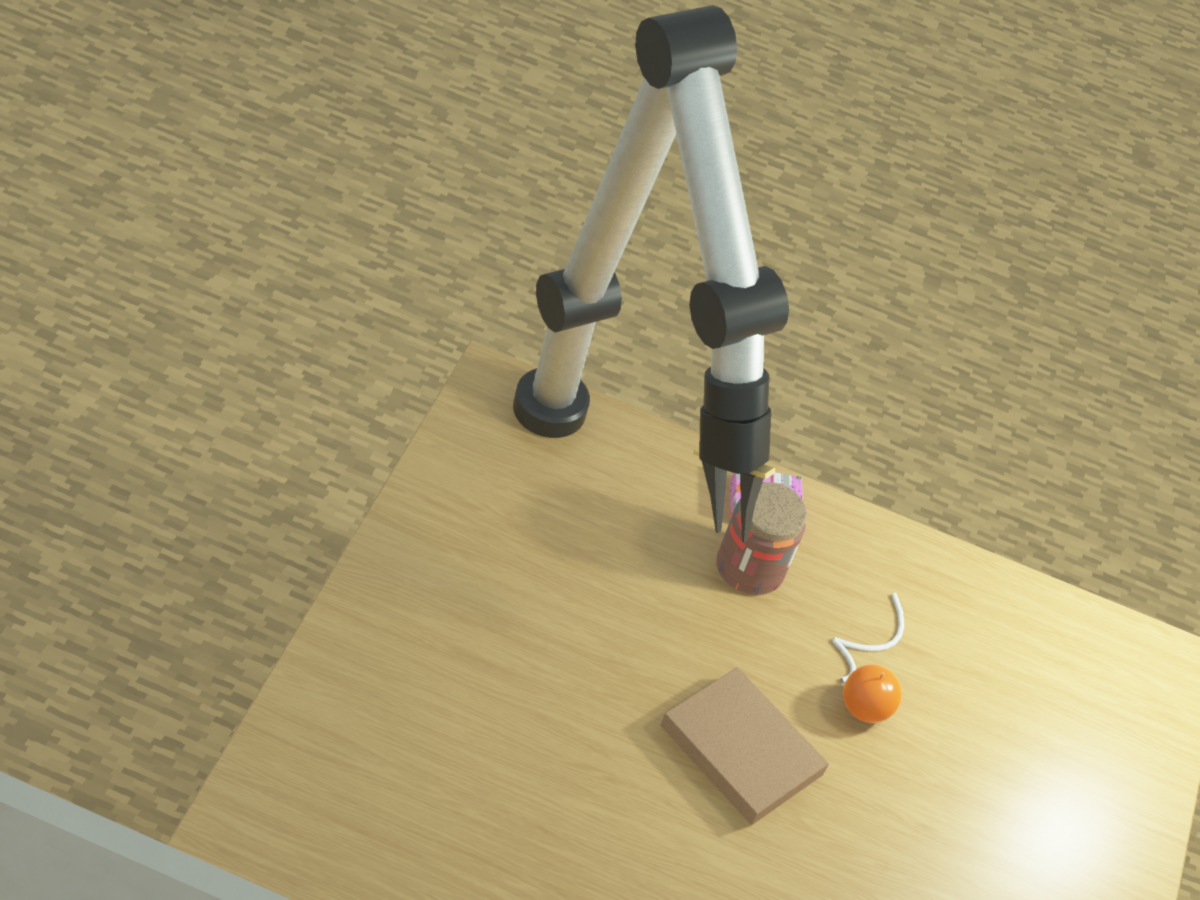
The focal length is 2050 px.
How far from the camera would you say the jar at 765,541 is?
Roughly 2.2 m.
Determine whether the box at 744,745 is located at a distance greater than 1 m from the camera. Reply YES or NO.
YES
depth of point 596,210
2.1 m from the camera.
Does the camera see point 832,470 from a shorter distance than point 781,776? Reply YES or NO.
NO
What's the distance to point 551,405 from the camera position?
Maybe 2.4 m.
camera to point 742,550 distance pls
Roughly 2.3 m.
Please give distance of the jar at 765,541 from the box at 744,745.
roughly 0.2 m
